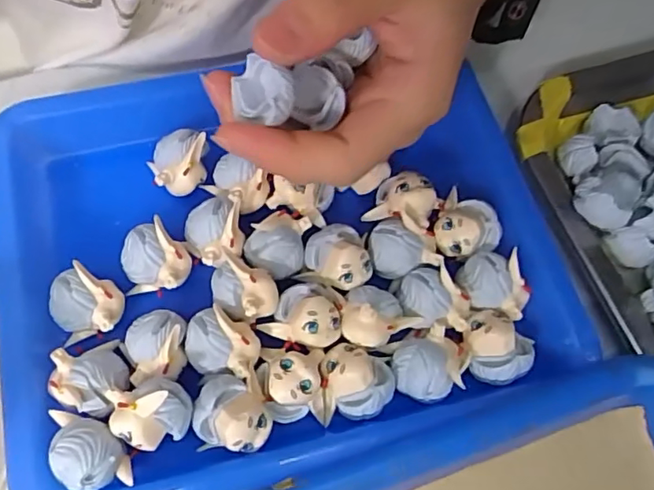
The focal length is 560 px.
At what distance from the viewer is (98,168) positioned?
0.247m

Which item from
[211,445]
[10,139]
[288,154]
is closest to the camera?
[288,154]

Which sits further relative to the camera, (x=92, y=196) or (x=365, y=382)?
(x=92, y=196)

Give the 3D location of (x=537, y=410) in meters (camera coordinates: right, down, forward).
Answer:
(0.075, 0.060, 0.211)

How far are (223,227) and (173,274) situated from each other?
0.027m

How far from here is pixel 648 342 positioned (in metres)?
0.235

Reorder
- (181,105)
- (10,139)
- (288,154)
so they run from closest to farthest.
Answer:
(288,154) → (10,139) → (181,105)

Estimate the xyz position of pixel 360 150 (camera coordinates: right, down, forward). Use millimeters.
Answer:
(10, -29, 177)

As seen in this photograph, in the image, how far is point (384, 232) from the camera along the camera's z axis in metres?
0.233

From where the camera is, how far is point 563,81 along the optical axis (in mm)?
281

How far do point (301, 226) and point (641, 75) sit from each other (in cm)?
19.0

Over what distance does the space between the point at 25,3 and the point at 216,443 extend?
23.2 cm

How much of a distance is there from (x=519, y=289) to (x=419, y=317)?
0.042 metres

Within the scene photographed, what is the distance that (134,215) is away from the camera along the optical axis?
0.238 meters

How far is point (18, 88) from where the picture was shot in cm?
26.0

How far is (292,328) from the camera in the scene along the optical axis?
21.4 cm

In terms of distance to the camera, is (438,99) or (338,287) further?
(338,287)

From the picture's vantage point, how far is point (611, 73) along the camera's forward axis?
291mm

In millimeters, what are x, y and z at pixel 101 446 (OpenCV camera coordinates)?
(-77, 68, 180)

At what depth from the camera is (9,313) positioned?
196mm

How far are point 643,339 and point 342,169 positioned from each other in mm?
147
